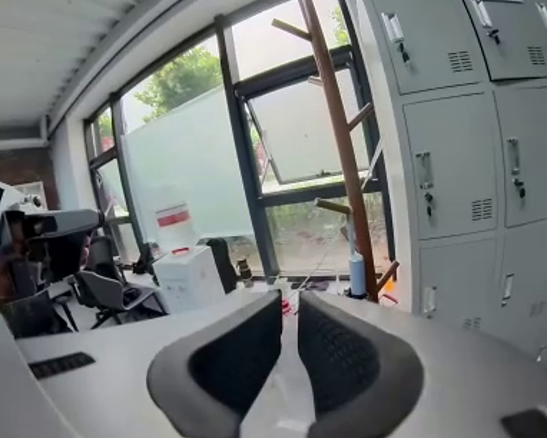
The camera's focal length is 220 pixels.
| estimated 3D distance, the spot at pixel (411, 215) to the spot at pixel (447, 242) (millimeters) | 160 |
| farther from viewpoint the spot at pixel (486, 208) vs the spot at pixel (119, 82) | spot at pixel (119, 82) |
| deeper object, the spot at pixel (297, 70) vs the spot at pixel (365, 5) | spot at pixel (297, 70) |
| the spot at pixel (447, 242) z distance from camera (millimeters) | 588 |
| 3D distance between the spot at pixel (486, 208) and the spot at pixel (119, 82) (millimeters) | 3313 |
